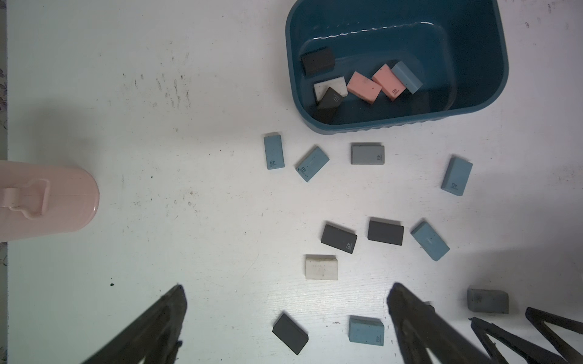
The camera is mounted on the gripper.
fingertips to the pink pen cup @ <47, 202> under 70 centimetres? -> Yes
Does the teal storage box @ <472, 47> lie left or right of the jaws? -> Right
Where is the teal storage box @ <472, 47> vertically relative to where my hand is pointing, in the wrist camera image? -> Up by 11.1 centimetres
